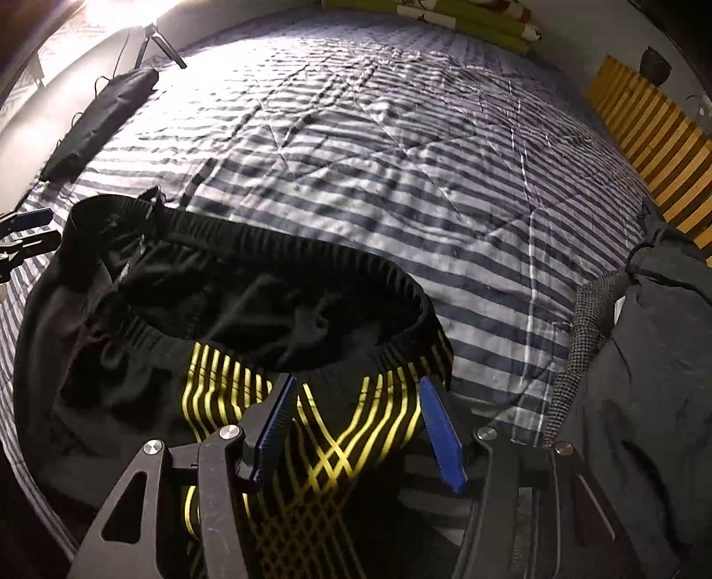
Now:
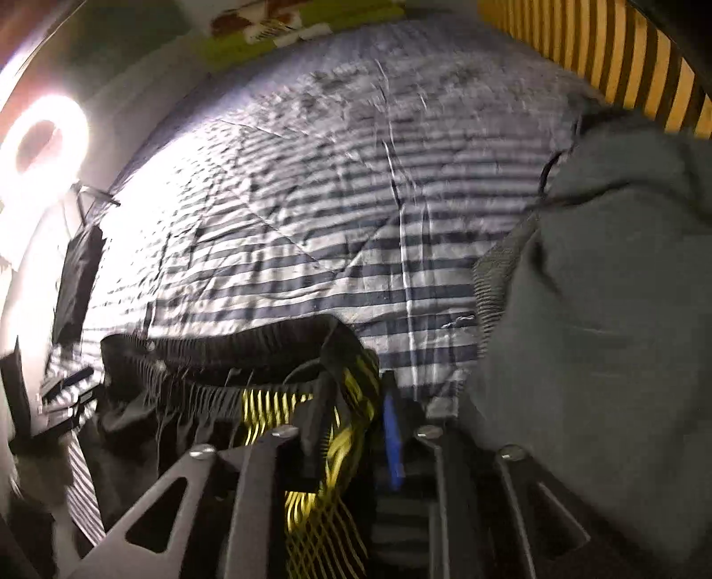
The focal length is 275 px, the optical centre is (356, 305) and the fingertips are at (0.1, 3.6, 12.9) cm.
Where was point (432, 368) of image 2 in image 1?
[539, 353]
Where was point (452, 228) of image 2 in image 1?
[564, 251]
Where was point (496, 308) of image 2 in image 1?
[594, 325]
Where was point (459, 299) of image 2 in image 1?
[563, 307]
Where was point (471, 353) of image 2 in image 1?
[564, 353]
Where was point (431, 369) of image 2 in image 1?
[538, 353]
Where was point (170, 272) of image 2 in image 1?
[253, 140]
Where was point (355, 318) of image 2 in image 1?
[492, 282]
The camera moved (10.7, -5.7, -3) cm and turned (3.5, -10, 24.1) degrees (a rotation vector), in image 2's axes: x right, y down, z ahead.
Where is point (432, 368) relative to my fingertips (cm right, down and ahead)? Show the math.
Match in image 1: (539, 353)
Lens distortion: too large to triangulate
Depth by eye ≈ 16.0 cm
Right of the camera ≈ 4.6 cm
Down from the camera ≈ 3.8 cm
From the fingertips = (right, down, depth) - fingertips = (4.6, 3.8, 16.0) - (0.1, 3.6, 12.9) = (4.5, 0.2, 3.1) cm
Between the fingers? no
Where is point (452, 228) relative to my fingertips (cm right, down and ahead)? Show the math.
Match in image 1: (564, 251)
Lens distortion: too large to triangulate
Depth by eye ≈ 19.0 cm
Right of the camera ≈ 7.2 cm
Down from the camera ≈ -5.7 cm
From the fingertips = (right, down, depth) - fingertips = (7.2, -5.7, 19.0) - (0.1, 3.6, 12.9) = (7.1, -9.3, 6.1) cm
Between the fingers? no
